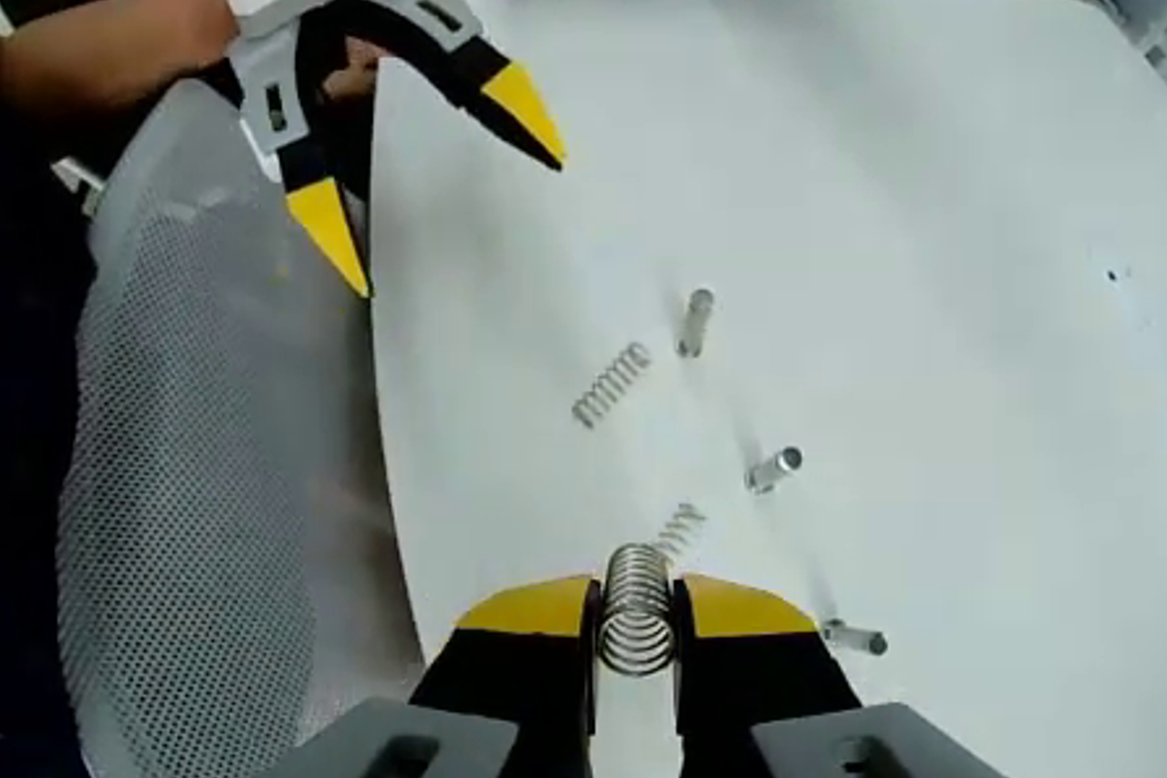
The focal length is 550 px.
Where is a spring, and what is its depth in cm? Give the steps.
Location: (622, 374)
Opposite edges: (580, 421), (644, 346)
Size in the image = sqrt((644 - 580)**2 + (421 - 346)**2) = 99 px
Physical size ~ 5.7 cm
Depth = focal length * physical size / size in the image = 550 * 5.7 / 99 = 31.7 cm
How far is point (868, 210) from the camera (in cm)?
36.4
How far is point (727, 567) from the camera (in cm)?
26.6
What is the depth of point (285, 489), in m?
0.252
